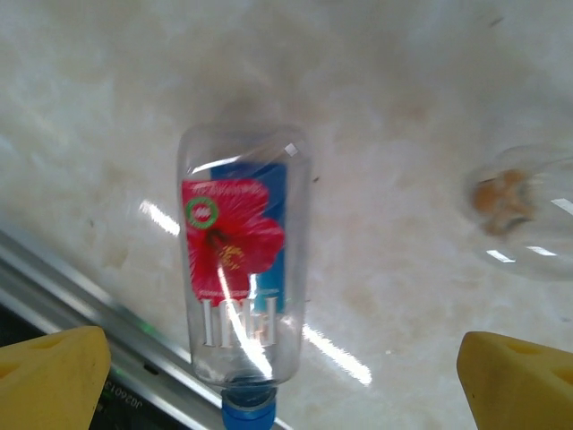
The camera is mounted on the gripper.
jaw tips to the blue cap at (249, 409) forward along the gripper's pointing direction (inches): 2
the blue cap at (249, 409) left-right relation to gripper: left
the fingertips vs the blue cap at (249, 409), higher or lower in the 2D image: higher
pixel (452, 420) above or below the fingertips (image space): below
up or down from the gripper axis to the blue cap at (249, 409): down
